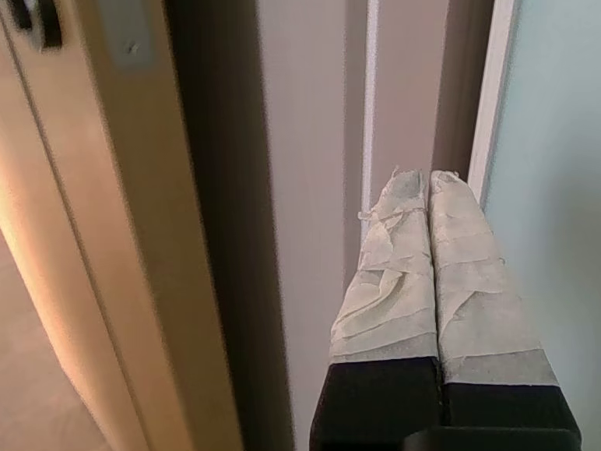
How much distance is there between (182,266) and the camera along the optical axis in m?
0.34

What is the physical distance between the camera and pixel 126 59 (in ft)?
0.85

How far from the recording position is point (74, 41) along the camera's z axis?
9.81 inches

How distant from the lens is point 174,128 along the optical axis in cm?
29.1

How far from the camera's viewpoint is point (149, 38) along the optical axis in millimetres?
260

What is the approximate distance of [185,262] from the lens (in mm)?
339

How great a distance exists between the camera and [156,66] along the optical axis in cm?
26.9

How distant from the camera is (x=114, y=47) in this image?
252 millimetres

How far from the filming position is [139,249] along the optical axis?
0.31 meters
